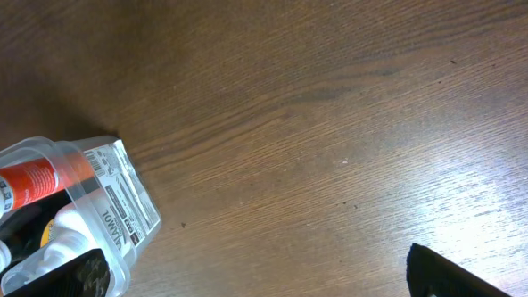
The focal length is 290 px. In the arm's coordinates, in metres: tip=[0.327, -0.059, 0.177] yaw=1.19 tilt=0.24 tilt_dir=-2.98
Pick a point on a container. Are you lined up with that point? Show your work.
Container: pixel (99, 152)
Going straight down, the gripper lands at: (272, 153)
Offset right in the picture ~ -0.149 m
Offset up in the picture ~ 0.005 m
Picture right, in the arm's axes = (cos(yaw), sin(yaw)) = (cos(1.19), sin(1.19)) = (0.372, 0.928)
Picture up, in the arm's axes = (-sin(yaw), cos(yaw)) = (-0.928, 0.372)
Move = offset right * picture right + offset up * picture up = -0.149 * (0.372, 0.928) + 0.005 * (-0.928, 0.372) = (-0.060, -0.136) m
Target = tip + move = (0.327, -0.059) + (-0.060, -0.136) = (0.267, -0.195) m
Length of the move = sqrt((-0.060)**2 + (-0.136)**2) = 0.149 m
Lined up (within 0.02 m)? 0.149 >= 0.02, so no
